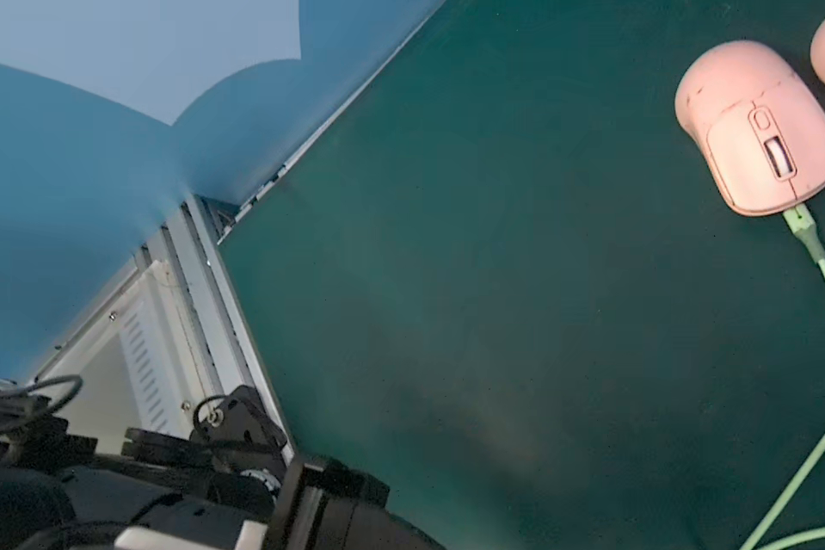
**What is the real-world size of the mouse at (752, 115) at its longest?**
roughly 9.7 cm

